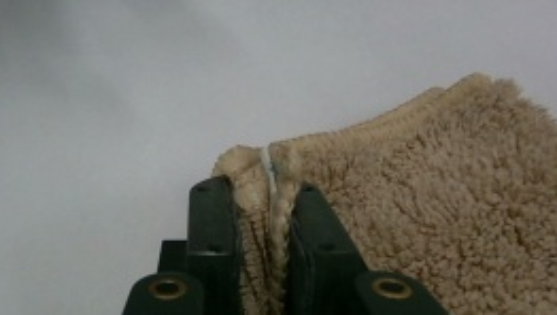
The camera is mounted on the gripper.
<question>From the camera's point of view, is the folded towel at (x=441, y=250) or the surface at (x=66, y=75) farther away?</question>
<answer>The surface at (x=66, y=75)</answer>
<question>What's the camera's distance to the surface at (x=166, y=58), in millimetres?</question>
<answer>Approx. 180 millimetres</answer>
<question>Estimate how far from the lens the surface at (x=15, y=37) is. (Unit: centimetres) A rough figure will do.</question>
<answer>Approx. 19 centimetres</answer>
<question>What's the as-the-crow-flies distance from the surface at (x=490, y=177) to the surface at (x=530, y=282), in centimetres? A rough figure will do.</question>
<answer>Approx. 3 centimetres</answer>
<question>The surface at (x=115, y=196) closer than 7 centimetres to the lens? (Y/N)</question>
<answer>N</answer>
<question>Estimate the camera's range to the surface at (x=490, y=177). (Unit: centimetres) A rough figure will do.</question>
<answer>Approx. 12 centimetres</answer>
